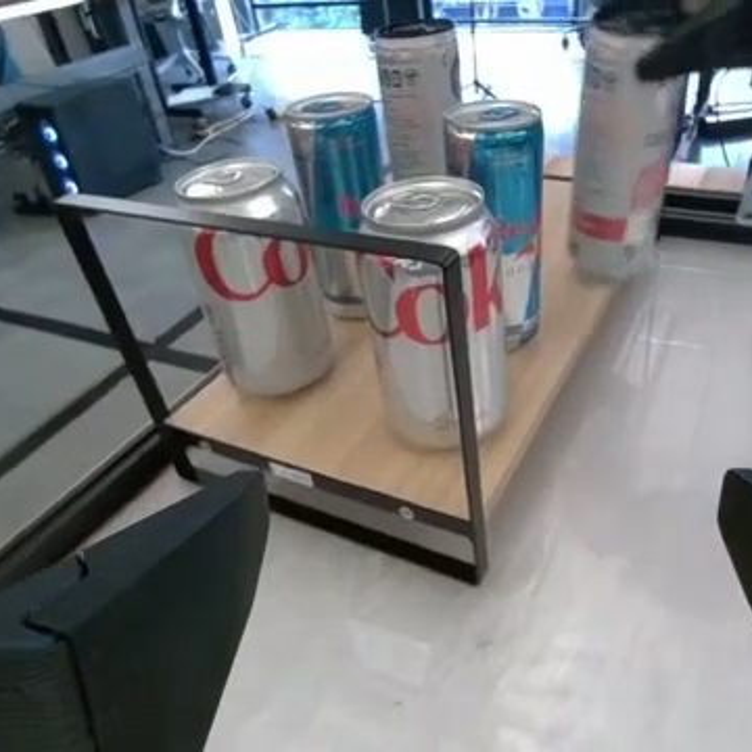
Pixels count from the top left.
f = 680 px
[request] Sideways and up-down adjustment to point the claw at the slim can at pixel (627,105)? Reply in plain English.
[reply] To aim the arm at the slim can at pixel (627,105), jog it 9.4 cm to the right and 7.2 cm up.
[request] The tall can at pixel (494,128) relative to the end effector axis, up/down, as seen from the wrist camera? Reply in plain English.
[reply] Looking through the wrist camera, the vertical separation between the gripper's forward line and the tall can at pixel (494,128) is 6.0 cm up.
[request] What is the depth gap between the gripper fingertips and the slim can at pixel (627,105), along the approach direction only? Reply in plain English.
[reply] Only counting the approach direction, the slim can at pixel (627,105) is forward of the fingertip plane by 29.9 cm.
[request] From the tips of the fingers, how far forward along the approach axis is the tall can at pixel (494,128)? Reply in plain English.
[reply] The forward distance from the fingertips along the approach axis to the tall can at pixel (494,128) is 26.1 cm.
